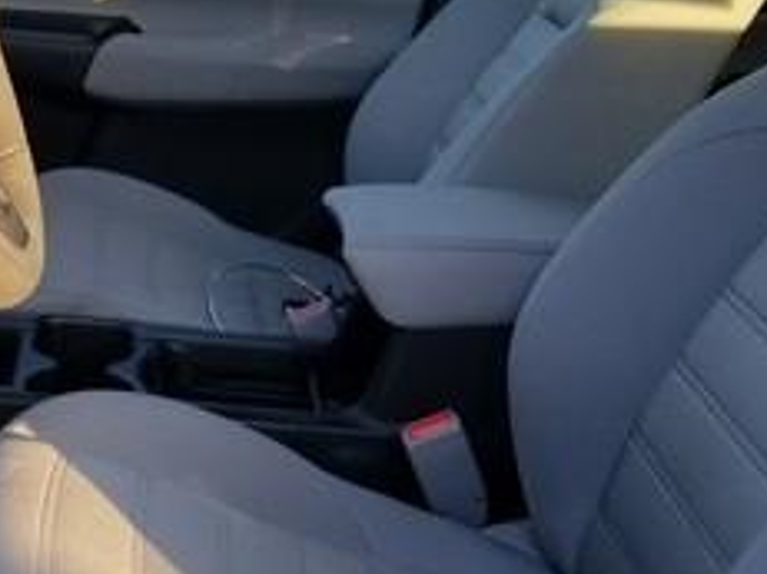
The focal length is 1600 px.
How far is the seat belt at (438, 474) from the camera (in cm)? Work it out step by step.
Edge pixels: (430, 413), (475, 525)
Real size ~ 9.8 cm
Apparent size = sqrt((475 - 430)**2 + (525 - 413)**2) = 121 px
Distance = focal length * real size / apparent size = 1600 * 9.8 / 121 = 129.6 cm
